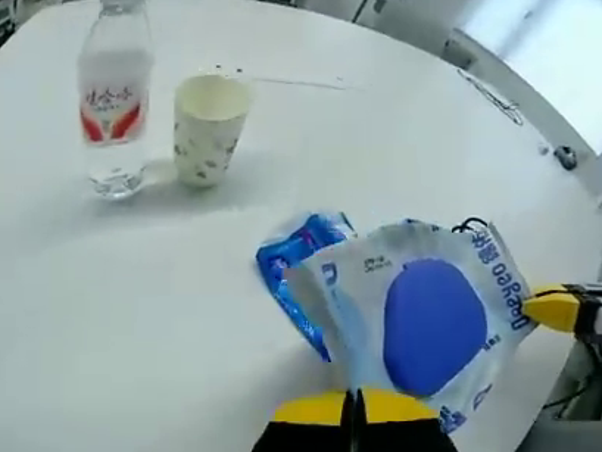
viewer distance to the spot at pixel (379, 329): 13.4 centimeters
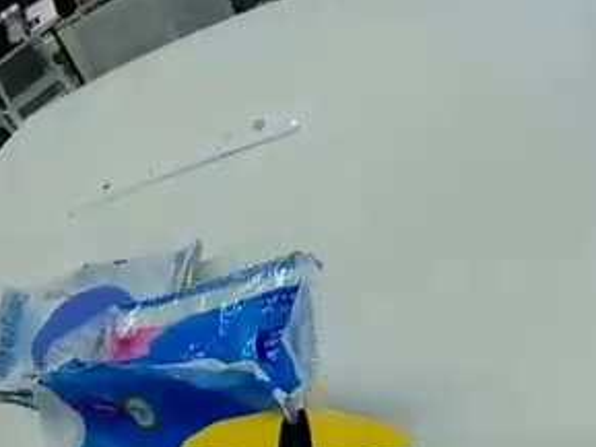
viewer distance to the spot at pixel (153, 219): 39.6 centimeters
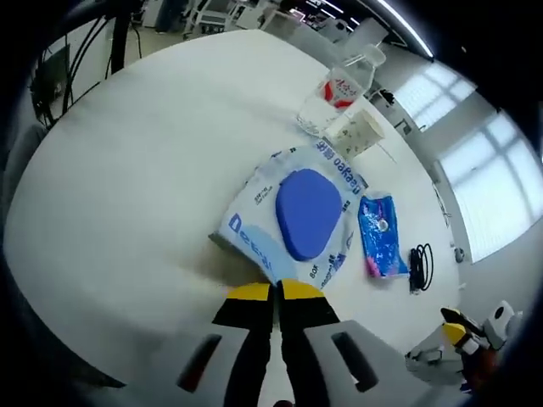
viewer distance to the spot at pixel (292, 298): 8.6 centimeters
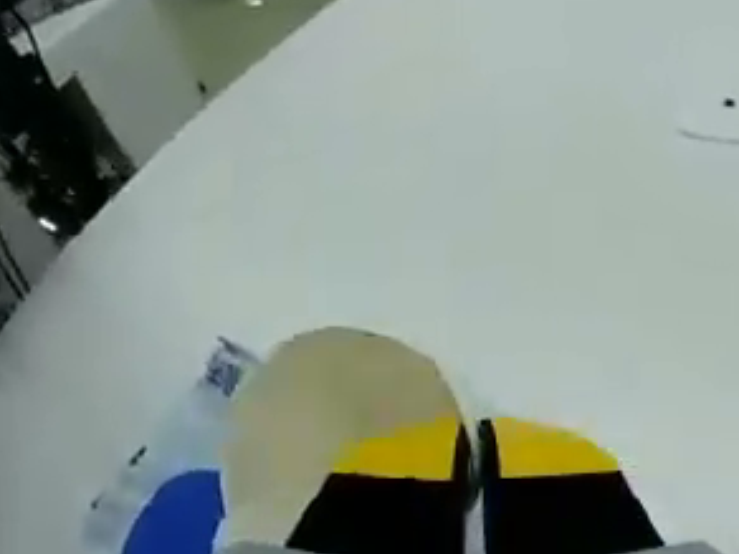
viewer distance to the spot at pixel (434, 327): 25.4 centimeters
